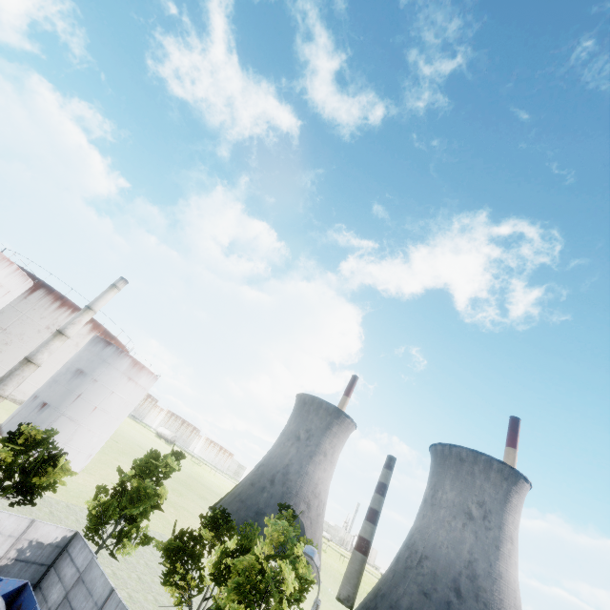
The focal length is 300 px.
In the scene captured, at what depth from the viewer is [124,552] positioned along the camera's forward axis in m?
20.5

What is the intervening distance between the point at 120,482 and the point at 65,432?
29.4m

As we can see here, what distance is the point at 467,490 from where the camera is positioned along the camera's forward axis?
73.8 meters

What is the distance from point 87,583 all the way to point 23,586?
9.43ft

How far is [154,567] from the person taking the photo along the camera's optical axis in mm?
32125

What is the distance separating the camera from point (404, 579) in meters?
66.7

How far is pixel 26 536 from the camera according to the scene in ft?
56.6

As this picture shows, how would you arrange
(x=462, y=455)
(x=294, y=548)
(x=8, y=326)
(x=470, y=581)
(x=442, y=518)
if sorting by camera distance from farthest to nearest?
(x=462, y=455)
(x=442, y=518)
(x=8, y=326)
(x=470, y=581)
(x=294, y=548)

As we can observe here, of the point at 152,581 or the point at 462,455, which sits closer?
the point at 152,581

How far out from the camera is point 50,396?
44688 mm

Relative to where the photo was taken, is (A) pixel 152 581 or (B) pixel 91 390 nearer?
(A) pixel 152 581

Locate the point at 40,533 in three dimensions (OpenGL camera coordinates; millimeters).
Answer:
(-15406, -13296, -17766)

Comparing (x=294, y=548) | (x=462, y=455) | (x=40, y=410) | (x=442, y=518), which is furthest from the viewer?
(x=462, y=455)

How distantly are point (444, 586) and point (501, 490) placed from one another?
25212mm

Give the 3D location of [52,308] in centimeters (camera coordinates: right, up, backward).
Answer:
(-5879, -78, -7112)

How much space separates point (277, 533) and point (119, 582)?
65.1 feet

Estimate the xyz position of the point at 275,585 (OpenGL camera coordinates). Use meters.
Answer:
(-1.54, -14.91, -16.20)

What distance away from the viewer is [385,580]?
6994 centimetres

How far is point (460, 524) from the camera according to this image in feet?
228

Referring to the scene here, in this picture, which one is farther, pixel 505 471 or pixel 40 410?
pixel 505 471

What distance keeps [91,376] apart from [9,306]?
131 feet

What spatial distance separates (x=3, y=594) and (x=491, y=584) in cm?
8290

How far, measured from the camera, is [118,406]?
160 ft
